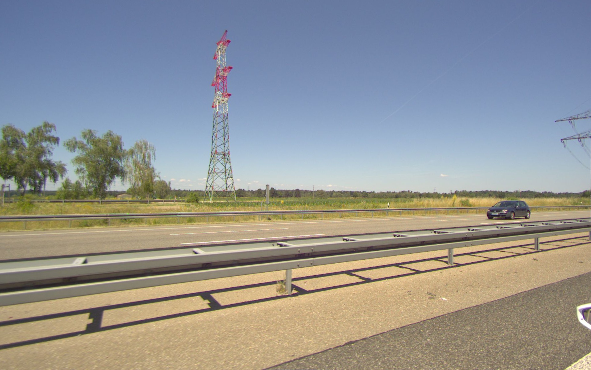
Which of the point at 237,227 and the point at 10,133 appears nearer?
the point at 237,227

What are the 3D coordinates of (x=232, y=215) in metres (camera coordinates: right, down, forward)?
(-4.93, 2.02, 22.75)

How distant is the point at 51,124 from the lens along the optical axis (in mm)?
35186

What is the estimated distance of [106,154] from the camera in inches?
1618

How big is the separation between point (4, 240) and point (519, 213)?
31570 mm

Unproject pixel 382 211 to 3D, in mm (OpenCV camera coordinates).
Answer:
(9167, 2558, 32964)

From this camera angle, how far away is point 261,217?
2607 centimetres

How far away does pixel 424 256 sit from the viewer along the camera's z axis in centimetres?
719

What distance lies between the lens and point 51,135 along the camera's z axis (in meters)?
35.2

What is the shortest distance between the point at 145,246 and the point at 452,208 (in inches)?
1530

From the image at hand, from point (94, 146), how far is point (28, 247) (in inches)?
1542

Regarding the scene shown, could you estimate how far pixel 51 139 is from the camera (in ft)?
118

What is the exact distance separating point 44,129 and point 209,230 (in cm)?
3274

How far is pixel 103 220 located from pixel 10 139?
22.8 meters

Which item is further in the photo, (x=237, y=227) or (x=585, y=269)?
(x=237, y=227)

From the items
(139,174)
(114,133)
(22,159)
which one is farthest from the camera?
(139,174)

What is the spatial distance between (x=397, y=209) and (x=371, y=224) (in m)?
19.2

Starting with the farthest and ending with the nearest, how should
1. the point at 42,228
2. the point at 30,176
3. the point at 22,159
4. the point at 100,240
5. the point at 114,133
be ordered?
1. the point at 114,133
2. the point at 30,176
3. the point at 22,159
4. the point at 42,228
5. the point at 100,240

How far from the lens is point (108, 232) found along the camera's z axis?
526 inches

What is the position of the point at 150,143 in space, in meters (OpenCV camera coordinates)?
(-26.33, -7.44, 54.20)

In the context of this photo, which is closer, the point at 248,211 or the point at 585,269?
the point at 585,269

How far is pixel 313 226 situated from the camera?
619 inches

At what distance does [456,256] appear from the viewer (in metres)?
7.28
